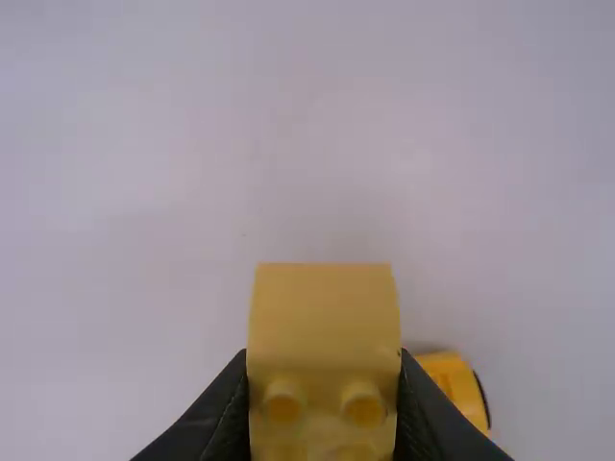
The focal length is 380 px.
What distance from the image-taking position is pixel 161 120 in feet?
0.666

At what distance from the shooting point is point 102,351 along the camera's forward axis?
8.50 inches

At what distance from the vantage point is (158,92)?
202 mm

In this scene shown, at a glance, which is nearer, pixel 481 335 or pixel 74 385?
pixel 481 335

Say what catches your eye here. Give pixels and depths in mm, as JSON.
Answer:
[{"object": "yellow block", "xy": [324, 311], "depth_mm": 85}]

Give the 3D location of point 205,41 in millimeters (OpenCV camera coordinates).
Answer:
(-59, -102, 197)

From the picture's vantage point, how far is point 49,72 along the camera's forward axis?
0.690ft

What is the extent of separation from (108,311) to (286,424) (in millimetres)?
175

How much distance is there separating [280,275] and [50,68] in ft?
0.689

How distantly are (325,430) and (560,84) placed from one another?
18.7 centimetres

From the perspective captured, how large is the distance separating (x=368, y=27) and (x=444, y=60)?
0.135 ft

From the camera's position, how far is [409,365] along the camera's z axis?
8.1 cm

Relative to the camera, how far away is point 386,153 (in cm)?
18.9

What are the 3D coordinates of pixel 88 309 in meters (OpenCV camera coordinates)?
(-0.132, 0.044, 0.216)

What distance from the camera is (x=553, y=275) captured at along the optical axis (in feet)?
0.596

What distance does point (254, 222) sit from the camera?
0.200 meters

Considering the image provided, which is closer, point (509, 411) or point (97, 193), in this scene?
point (509, 411)

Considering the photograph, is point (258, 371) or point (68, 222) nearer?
point (258, 371)
